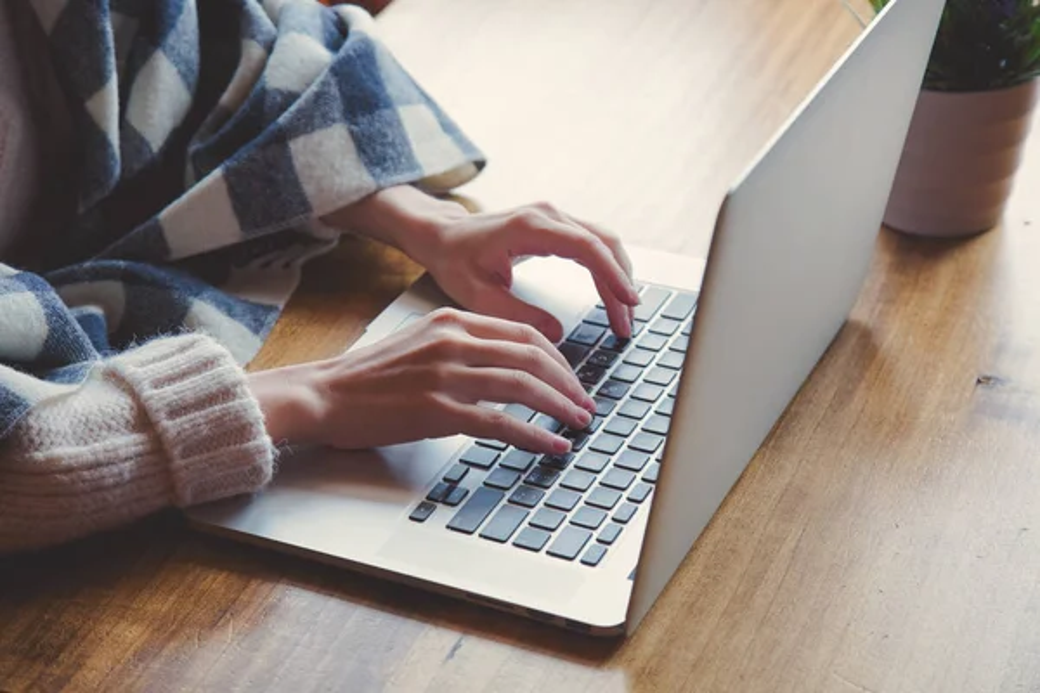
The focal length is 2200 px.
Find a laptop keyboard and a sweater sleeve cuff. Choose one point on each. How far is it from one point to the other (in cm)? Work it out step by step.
Laptop keyboard: pixel (597, 453), depth ≈ 134.3 cm
Sweater sleeve cuff: pixel (201, 416), depth ≈ 132.0 cm
Difference in the image plane ≈ 23.9 cm
Depth difference = 134.3 - 132.0 = 2.3 cm
Total distance = √(difference in the image plane² + depth difference²) = √(23.9² + 2.3²) = 24.0 cm
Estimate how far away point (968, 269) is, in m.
1.519
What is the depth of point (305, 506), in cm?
132.9
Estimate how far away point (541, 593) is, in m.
1.249
